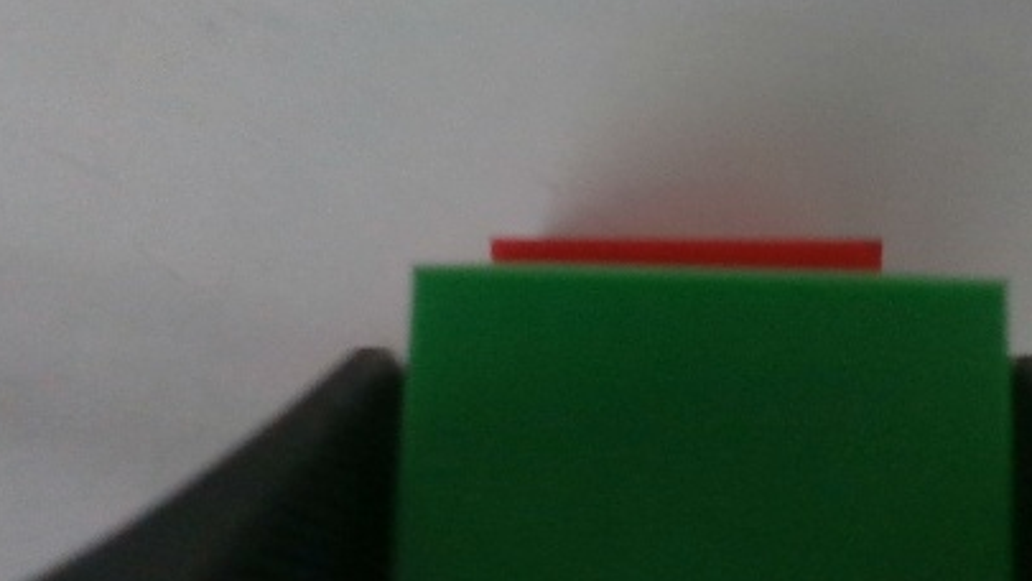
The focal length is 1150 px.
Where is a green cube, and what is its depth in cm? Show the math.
Pixel: (686, 429)
Opposite edges: (403, 425), (1010, 425)
Span in pixels = 1010 - 403 = 607 px
Real span: about 5.3 cm
Distance = focal length * real span / span in pixels = 1150 * 5.3 / 607 = 10.0 cm
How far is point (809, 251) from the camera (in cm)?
19.3
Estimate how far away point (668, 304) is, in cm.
9.9
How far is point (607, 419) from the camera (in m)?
0.098
